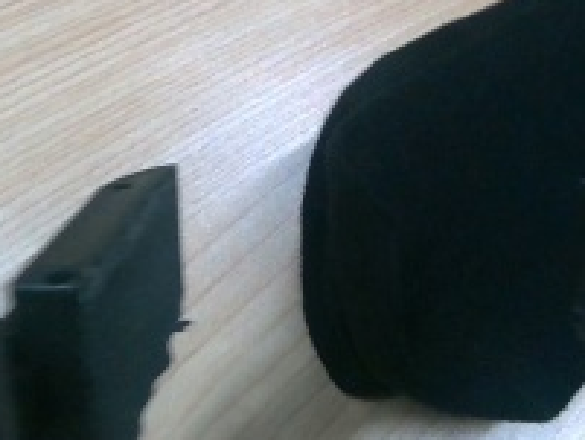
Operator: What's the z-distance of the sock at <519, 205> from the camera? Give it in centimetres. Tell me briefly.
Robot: The distance from the camera to the sock at <519, 205> is 16.0cm.
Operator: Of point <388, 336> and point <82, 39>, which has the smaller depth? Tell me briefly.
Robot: Of the two, point <388, 336> and point <82, 39>, the one nearest the camera is point <388, 336>.
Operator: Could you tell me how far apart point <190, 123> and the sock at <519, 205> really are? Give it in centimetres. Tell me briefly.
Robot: The sock at <519, 205> lies at a distance from point <190, 123> of about 8.7cm.
